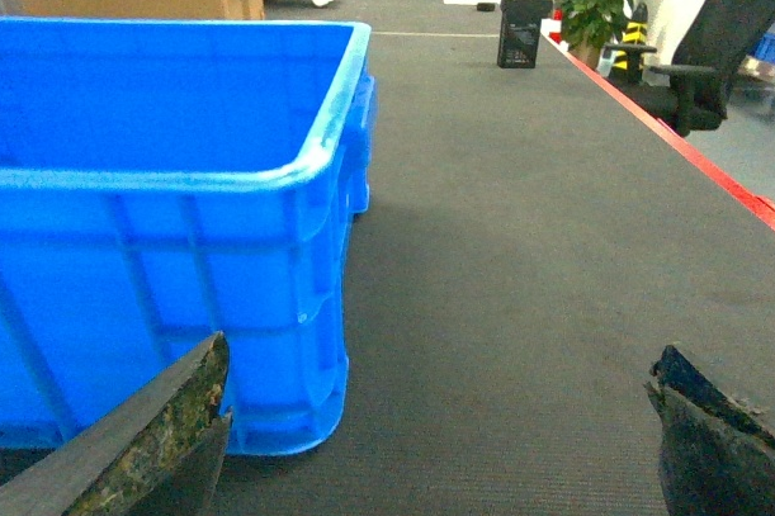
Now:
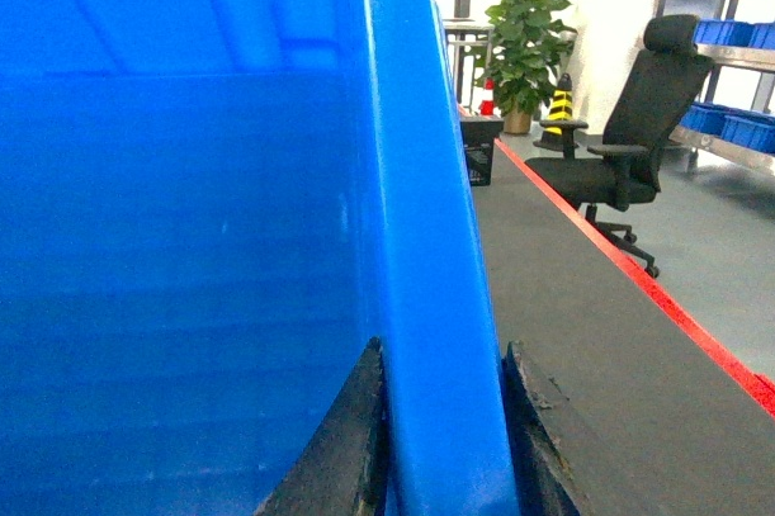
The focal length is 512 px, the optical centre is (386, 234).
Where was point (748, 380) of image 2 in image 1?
[751, 198]
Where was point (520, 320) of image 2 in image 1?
[540, 152]
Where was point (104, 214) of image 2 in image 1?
out of view
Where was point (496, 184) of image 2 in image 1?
[541, 68]
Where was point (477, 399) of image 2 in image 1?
moved
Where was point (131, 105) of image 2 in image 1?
out of view
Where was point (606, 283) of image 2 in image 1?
[632, 135]
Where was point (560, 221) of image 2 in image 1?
[598, 94]
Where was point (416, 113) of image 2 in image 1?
out of view
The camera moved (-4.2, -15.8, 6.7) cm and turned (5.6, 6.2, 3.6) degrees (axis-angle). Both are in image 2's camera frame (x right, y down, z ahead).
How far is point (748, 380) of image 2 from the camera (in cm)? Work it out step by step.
Match in image 1: (751, 198)
Lens distortion: small
Corrected for the turn = (751, 198) rotated by (-5.6, -6.2, -3.6) degrees = (671, 229)
Parallax in y = 229 - 380 = -151 px
Pixels from centre = 229 - 234 = -5 px
Depth = (focal length × move down - pixels from centre × move ahead) / parallax = (512 × (-15.8) - (-5) × 6.7) / (-151) = (-8089.6 - (-33.5)) / (-151) = -8056.1 / (-151) = 53.4 cm
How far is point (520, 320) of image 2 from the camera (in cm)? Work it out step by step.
Match in image 1: (540, 152)
Lens distortion: small
Corrected for the turn = (540, 152) rotated by (-5.6, -6.2, -3.6) degrees = (476, 197)
Parallax in y = 197 - 320 = -123 px
Pixels from centre = 197 - 234 = -37 px
Depth = (focal length × move down - pixels from centre × move ahead) / parallax = (512 × (-15.8) - (-37) × 6.7) / (-123) = (-8089.6 - (-247.9)) / (-123) = -7841.7 / (-123) = 63.8 cm
